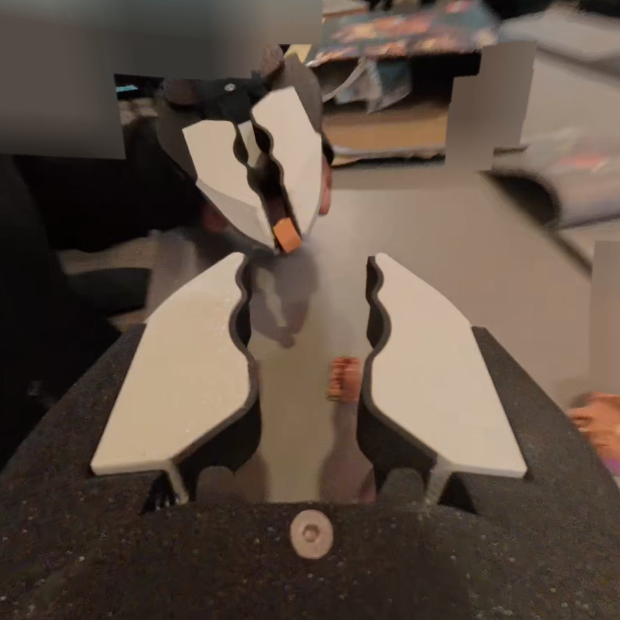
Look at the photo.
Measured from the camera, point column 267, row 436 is 197 mm away.
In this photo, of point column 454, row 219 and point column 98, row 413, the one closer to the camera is point column 98, row 413.
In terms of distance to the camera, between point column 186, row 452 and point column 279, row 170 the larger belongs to point column 279, row 170.
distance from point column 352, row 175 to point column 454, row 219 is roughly 120 mm
